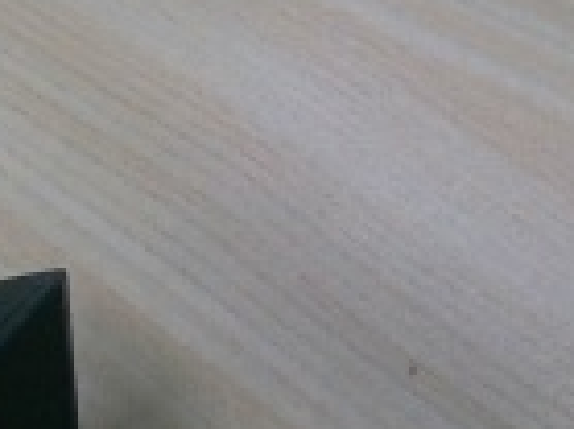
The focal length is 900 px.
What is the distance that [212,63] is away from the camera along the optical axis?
0.425ft

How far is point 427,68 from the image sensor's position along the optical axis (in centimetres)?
12.7

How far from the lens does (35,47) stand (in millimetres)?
133

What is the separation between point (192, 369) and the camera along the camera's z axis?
10.6 cm

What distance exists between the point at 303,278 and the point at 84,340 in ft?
0.089

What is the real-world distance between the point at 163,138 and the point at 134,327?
0.091 ft

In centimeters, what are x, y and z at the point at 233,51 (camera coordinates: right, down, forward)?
(-0.7, -2.3, 13.1)

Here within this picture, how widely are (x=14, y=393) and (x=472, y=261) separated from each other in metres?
0.059

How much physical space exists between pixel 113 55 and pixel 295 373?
0.055 m

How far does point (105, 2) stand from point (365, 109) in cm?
4.3

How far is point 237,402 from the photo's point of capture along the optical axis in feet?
0.339

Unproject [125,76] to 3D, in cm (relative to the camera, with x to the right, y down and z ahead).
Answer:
(-2.2, -1.9, 12.9)

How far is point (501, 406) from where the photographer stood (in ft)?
0.332

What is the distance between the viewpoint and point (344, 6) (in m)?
0.134

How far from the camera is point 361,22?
0.434ft

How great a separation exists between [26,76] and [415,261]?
6.1cm

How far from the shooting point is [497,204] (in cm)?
11.5

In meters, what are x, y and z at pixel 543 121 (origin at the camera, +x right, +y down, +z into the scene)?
(0.035, -0.013, 0.122)
